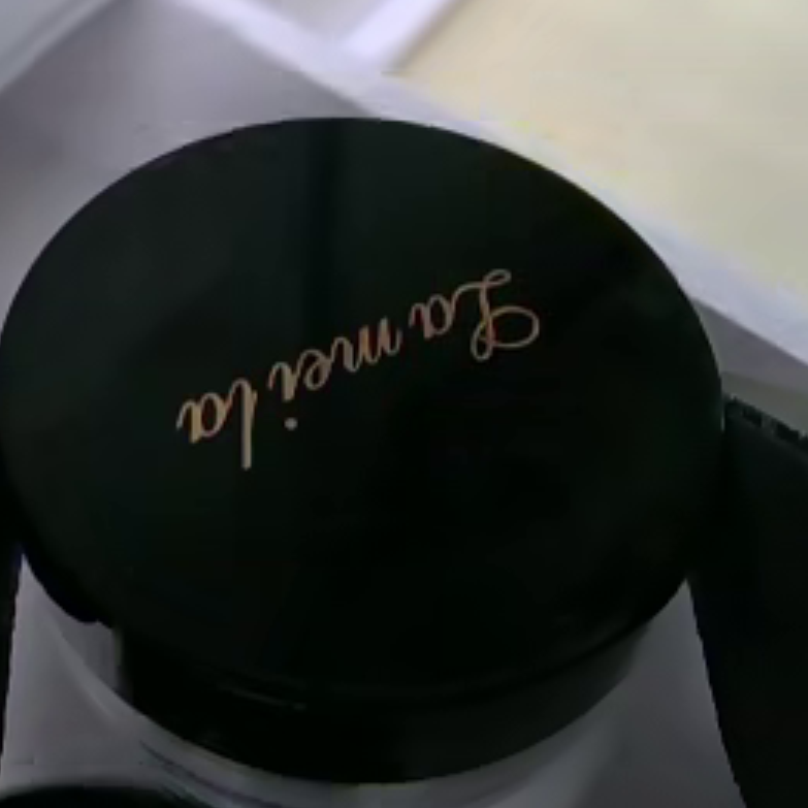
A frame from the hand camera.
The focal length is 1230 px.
Q1. Wider than 20 millimeters? I mean the black compact at pixel (357,407).
A1. yep

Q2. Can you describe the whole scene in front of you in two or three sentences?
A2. A round, glossy black case fills most of my view, with a word in gold cursive script that appears upside down on its lid. Dark shapes at the left and right edges look like parts of my gripper. Behind it are blurry white, grey and cream surfaces.

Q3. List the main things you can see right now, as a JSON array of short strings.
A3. ["round black compact with gold script lettering", "dark gripper parts at the edges", "pale surfaces in the background"]

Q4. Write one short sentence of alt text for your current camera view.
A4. A glossy round black case with upside-down gold cursive lettering, seen close up against a pale background.

